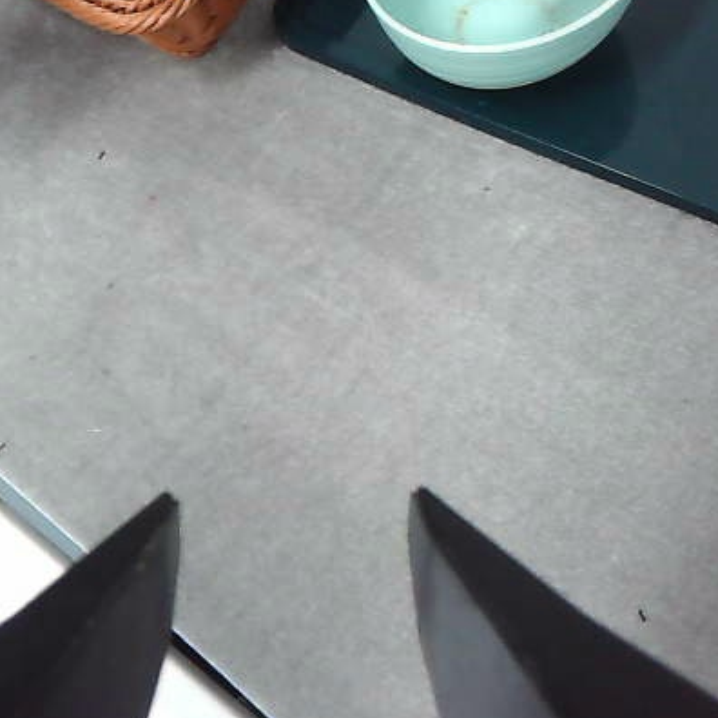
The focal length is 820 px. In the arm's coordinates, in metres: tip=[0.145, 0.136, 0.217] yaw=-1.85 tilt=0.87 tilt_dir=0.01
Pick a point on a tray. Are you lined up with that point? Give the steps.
Tray: pixel (713, 106)
Where the gripper would land if lowered straight down: (461, 637)
Error right in the image ≈ 0.120 m
Error up in the image ≈ 0.204 m
Image right, in the arm's axes = (cos(yaw), sin(yaw)) = (cos(-1.85), sin(-1.85)) = (-0.276, -0.961)
Image up, in the arm's axes = (-sin(yaw), cos(yaw)) = (0.961, -0.276)
Move = error right · image right + error up · image up = 0.120 · (-0.276, -0.961) + 0.204 · (0.961, -0.276) = (0.163, -0.172) m
Goal = tip + move = (0.145, 0.136) + (0.163, -0.172) = (0.308, -0.036) m
Distance to move = √(0.163² + (-0.172)²) = 0.237 m
Lined up (within 0.02 m)? 0.237 ≥ 0.02, so no
